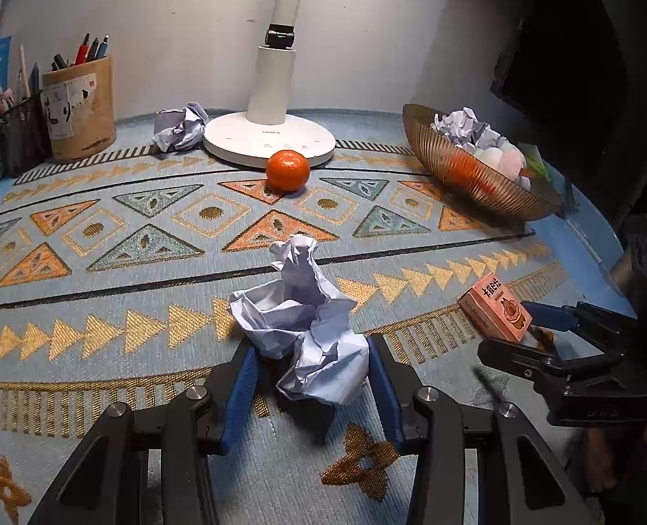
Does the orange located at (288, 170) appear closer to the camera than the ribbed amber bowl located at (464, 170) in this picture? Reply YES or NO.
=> YES
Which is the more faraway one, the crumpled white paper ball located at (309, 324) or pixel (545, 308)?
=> pixel (545, 308)
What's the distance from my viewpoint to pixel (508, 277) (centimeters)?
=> 24.0
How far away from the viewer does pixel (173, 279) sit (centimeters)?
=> 15.5
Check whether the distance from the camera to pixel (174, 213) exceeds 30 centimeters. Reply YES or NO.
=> NO
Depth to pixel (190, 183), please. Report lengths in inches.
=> 8.9
